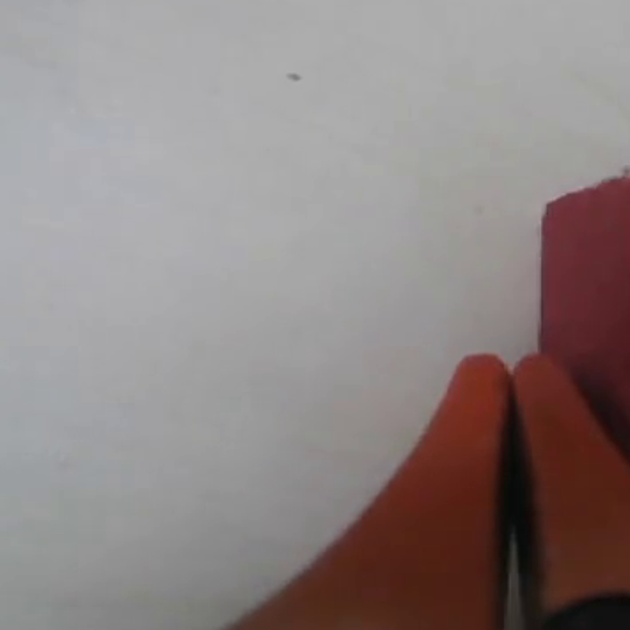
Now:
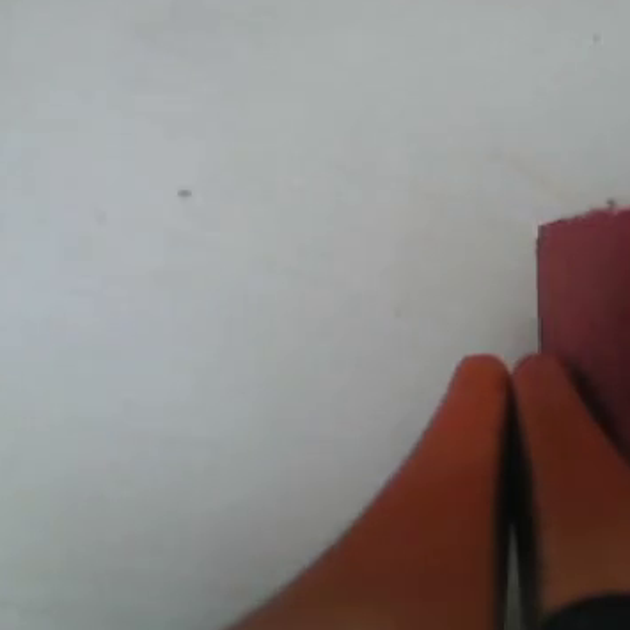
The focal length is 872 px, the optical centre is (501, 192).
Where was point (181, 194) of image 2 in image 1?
[301, 78]
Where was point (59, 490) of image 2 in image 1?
[167, 334]
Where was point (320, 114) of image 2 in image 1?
[431, 20]
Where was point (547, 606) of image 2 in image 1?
on the gripper
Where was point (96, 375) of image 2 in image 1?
[210, 233]
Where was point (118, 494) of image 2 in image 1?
[220, 344]
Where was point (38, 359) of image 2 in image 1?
[159, 212]
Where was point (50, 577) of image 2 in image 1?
[151, 414]
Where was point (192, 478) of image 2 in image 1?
[289, 338]
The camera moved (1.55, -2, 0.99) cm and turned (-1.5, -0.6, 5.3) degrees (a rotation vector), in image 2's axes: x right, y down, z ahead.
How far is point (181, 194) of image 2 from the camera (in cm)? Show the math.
Same point in image 1: (301, 78)
Lens distortion: small
Corrected for the turn = (301, 78) rotated by (1.5, 0.6, -5.3) degrees = (299, 74)
Parallax in y = 74 - 194 = -120 px
Pixels from centre = 74 - 192 = -118 px
Depth = (focal length * move down - pixels from centre * move ahead) / parallax = (872 * (-2) - (-118) * 0.99) / (-120) = (-1744 - (-116.82)) / (-120) = -1627.18 / (-120) = 13.6 cm
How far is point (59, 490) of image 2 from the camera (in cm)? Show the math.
Same point in image 1: (167, 334)
Lens distortion: small
Corrected for the turn = (167, 334) rotated by (1.5, 0.6, -5.3) degrees = (192, 340)
Parallax in y = 340 - 490 = -150 px
Pixels from centre = 340 - 192 = 148 px
Depth = (focal length * move down - pixels from centre * move ahead) / parallax = (872 * (-2) - 148 * 0.99) / (-150) = (-1744 - 146.52) / (-150) = -1890.52 / (-150) = 12.6 cm
